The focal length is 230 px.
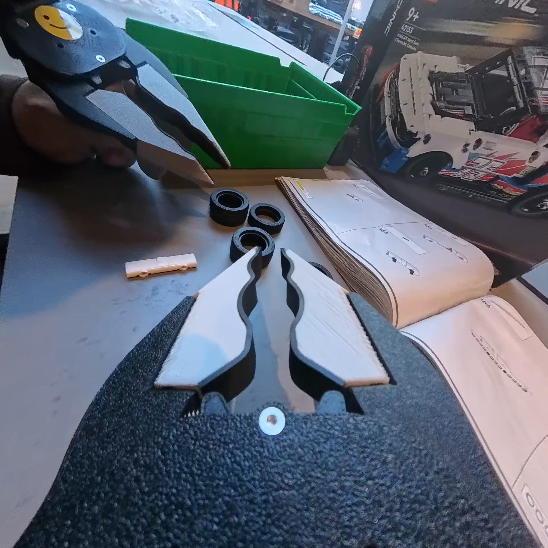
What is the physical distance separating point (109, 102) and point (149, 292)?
147 millimetres

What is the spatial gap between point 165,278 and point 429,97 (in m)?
0.443

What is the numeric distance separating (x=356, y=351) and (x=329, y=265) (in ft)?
0.653

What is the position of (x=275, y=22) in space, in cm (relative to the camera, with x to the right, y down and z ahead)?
(1.8, -291.7, 266.2)

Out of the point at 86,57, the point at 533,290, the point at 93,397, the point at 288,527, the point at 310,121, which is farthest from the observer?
the point at 533,290

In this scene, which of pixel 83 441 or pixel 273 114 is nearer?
pixel 83 441

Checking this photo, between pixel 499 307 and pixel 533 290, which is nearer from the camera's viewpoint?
pixel 499 307

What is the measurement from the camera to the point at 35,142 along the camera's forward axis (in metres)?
0.214

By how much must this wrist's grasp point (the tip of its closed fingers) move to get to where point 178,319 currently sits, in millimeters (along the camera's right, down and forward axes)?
(-34, 31, -69)

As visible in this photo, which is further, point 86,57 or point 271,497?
point 86,57

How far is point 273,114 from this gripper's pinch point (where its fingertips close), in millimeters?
237

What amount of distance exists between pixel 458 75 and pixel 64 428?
1.756 feet

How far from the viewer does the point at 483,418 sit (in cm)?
17.2

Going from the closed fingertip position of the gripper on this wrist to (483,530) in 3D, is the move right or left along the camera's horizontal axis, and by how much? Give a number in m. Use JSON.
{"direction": "right", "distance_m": 0.035}

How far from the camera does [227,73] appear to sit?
1.315 ft

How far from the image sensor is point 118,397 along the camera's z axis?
6.0 centimetres

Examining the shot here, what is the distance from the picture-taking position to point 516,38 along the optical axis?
0.257 meters

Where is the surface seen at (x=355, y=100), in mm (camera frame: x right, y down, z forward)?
(158, -336, 444)

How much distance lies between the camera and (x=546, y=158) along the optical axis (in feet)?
0.835

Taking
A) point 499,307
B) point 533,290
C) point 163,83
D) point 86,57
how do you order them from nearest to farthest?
1. point 86,57
2. point 163,83
3. point 499,307
4. point 533,290

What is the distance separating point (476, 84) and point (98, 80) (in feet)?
1.378

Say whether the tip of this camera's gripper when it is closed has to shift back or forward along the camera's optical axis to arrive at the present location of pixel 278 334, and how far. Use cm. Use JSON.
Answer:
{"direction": "forward", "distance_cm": 4.3}

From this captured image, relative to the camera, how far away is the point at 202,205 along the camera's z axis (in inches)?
10.73

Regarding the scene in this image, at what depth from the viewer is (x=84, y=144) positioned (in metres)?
0.219

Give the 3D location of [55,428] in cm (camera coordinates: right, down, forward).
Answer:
(-12.0, 8.5, 12.6)

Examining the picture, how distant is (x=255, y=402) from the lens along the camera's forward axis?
159 mm

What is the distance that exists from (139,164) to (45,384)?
0.627ft
